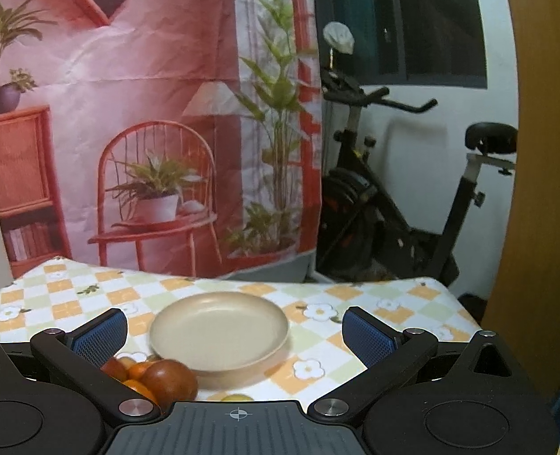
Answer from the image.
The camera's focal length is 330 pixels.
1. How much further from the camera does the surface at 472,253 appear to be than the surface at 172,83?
How much farther the surface at 472,253 is than the surface at 172,83 from the camera: 33.1 cm.
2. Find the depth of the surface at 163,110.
Seen from the camera, the surface at 163,110 lies at a depth of 96.9 cm.
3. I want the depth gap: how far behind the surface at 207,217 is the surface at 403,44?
The surface at 403,44 sits deeper in the scene than the surface at 207,217, by 29.1 cm.
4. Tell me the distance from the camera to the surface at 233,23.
The surface at 233,23 lies at roughly 102.8 cm from the camera.
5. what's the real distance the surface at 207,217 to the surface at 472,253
From the surface at 207,217 to the surface at 472,253 it is 113.4 cm.
